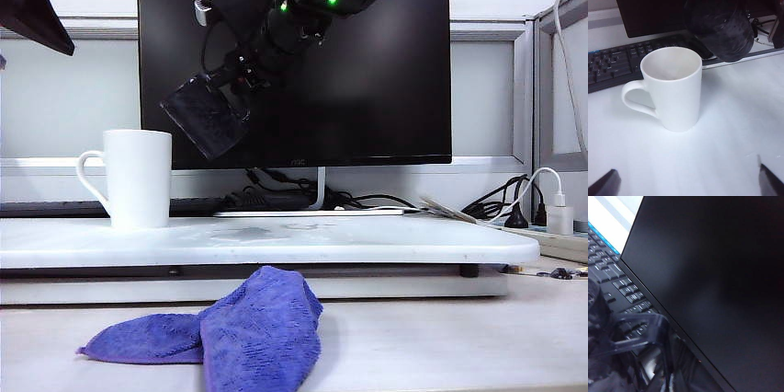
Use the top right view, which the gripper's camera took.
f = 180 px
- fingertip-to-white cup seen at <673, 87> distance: 159 millimetres
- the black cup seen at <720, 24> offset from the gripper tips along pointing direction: 180 millimetres
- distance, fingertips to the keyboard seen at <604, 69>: 392 millimetres
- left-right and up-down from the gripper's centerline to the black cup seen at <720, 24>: right: 26 millimetres and up: 48 millimetres
